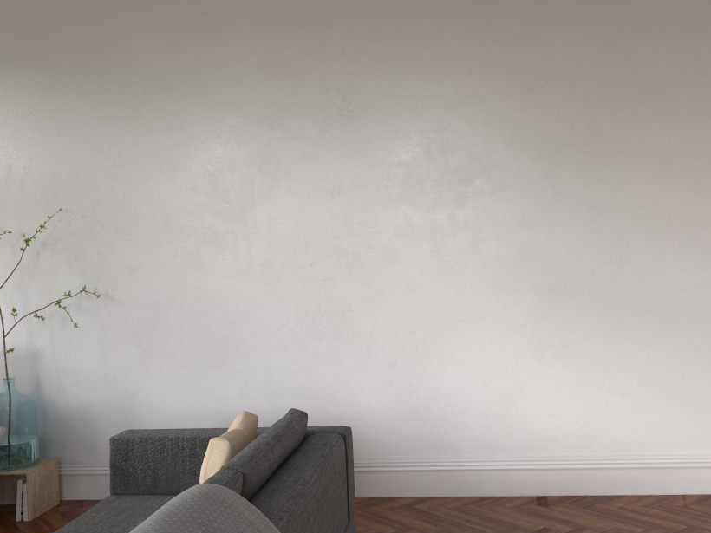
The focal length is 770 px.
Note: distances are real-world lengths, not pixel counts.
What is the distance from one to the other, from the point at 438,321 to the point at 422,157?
3.42 ft

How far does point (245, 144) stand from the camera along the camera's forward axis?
16.5ft

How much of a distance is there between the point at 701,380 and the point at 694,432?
12.9 inches

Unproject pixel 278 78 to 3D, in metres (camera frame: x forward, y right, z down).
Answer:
(4.99, -0.49, -1.22)

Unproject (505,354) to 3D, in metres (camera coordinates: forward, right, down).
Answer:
(4.79, 0.94, 0.55)

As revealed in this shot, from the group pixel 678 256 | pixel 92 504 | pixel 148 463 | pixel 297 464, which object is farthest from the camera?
pixel 92 504

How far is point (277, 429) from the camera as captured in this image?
11.0 ft

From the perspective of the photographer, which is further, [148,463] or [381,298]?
[381,298]

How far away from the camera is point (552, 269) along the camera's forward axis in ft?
15.6

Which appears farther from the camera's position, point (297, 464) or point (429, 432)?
point (429, 432)

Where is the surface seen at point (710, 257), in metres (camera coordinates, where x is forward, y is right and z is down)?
(4.61, 2.17, -0.05)

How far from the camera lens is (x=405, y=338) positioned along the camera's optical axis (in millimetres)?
4882

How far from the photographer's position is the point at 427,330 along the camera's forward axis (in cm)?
486

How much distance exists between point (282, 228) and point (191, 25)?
1.46 metres

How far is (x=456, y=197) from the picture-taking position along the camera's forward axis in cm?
483

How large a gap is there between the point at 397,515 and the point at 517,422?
95cm

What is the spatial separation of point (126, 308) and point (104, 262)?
0.34m

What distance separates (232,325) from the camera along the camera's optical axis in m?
5.04

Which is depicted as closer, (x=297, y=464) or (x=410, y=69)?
(x=297, y=464)

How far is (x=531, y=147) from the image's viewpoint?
188 inches

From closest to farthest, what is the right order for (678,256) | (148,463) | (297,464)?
1. (297,464)
2. (148,463)
3. (678,256)

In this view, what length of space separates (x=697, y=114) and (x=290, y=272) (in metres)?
2.71

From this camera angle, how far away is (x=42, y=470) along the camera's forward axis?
492cm
